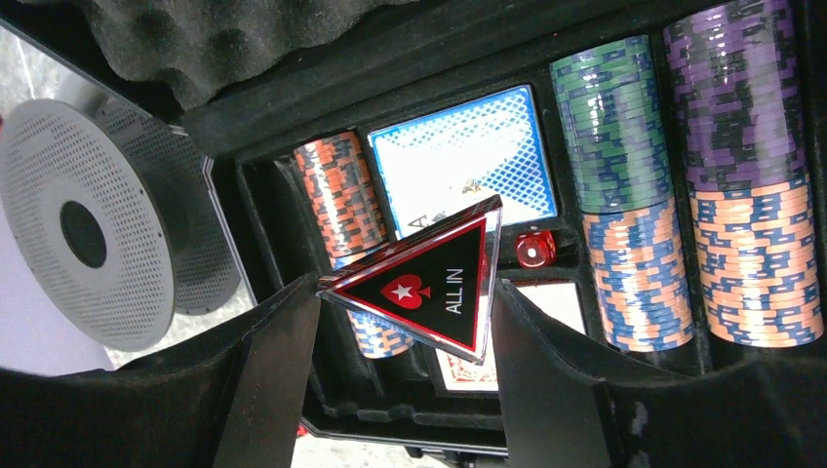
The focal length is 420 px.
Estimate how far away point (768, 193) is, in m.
0.156
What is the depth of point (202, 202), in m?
0.344
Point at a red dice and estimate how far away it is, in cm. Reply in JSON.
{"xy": [535, 243], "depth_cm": 22.0}
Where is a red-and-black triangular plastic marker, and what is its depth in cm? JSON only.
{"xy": [420, 283], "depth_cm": 14.4}
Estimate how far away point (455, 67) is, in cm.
19.2
